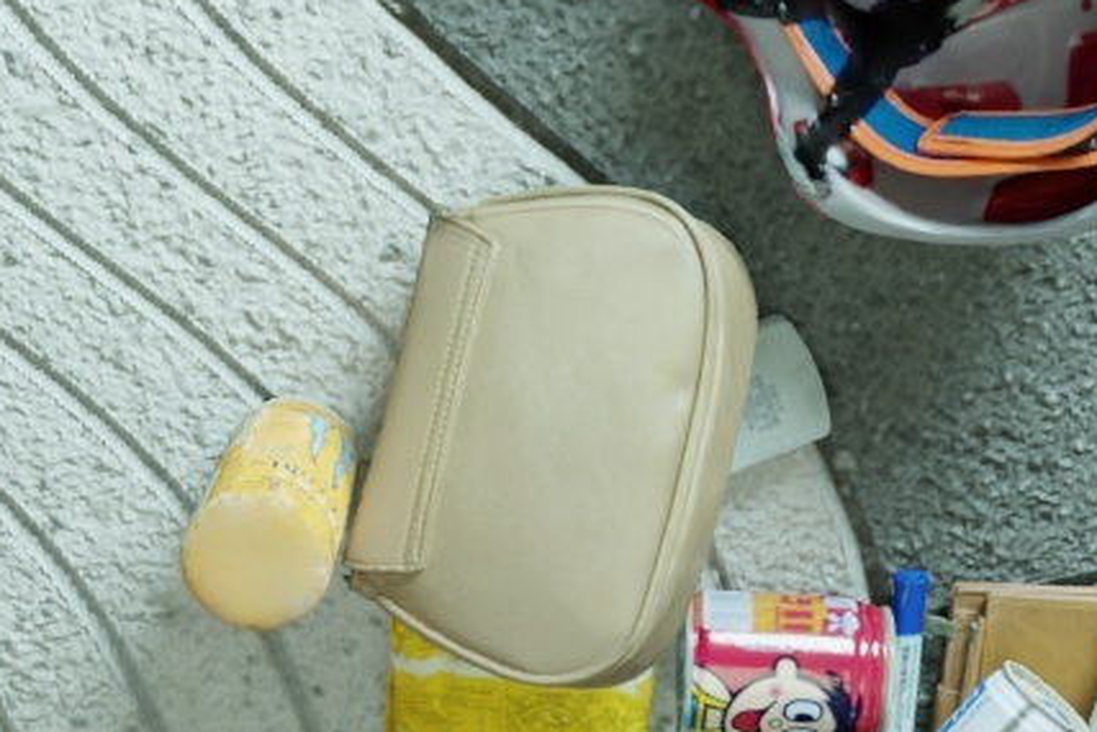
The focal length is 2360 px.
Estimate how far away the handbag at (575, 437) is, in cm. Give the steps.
Endpoints: (623, 187), (493, 674)
Real span ≈ 20.9 cm
Apparent span = √((623 − 493)² + (674 − 187)²) = 504 px
Depth = focal length × real span / apparent span = 2360 × 20.9 / 504 = 97.9 cm
